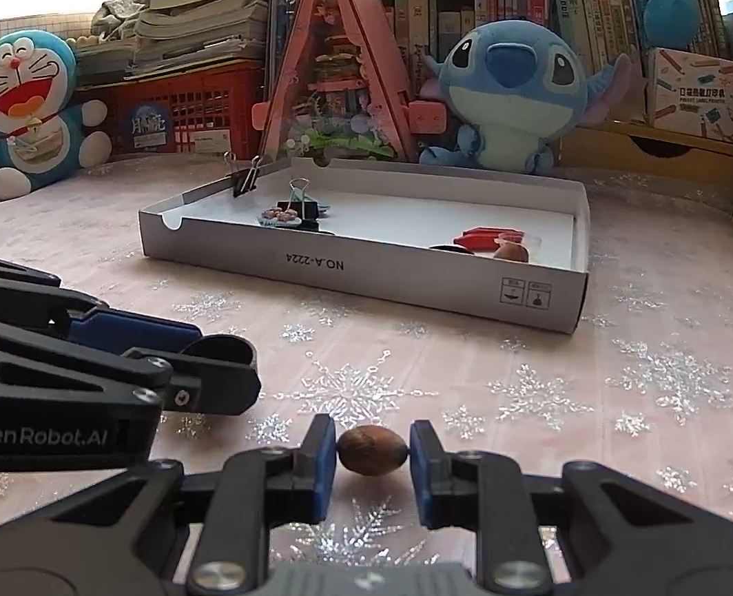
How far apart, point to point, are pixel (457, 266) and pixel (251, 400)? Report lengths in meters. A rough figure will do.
0.14
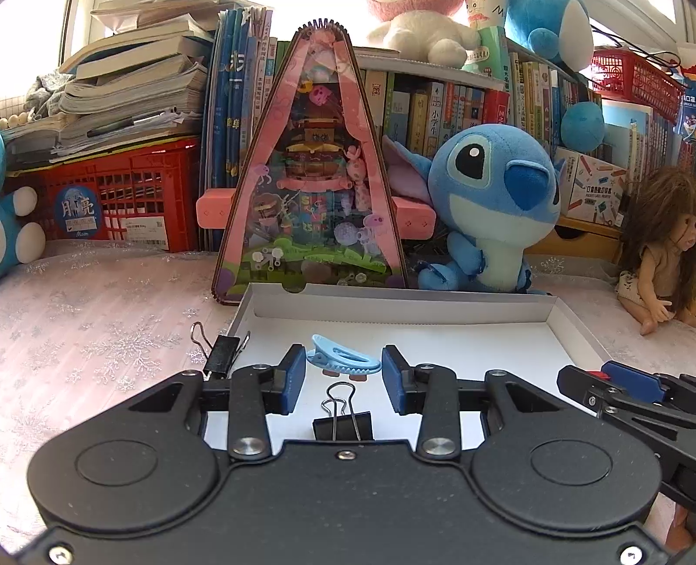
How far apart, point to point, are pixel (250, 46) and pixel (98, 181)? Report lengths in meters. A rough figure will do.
0.25
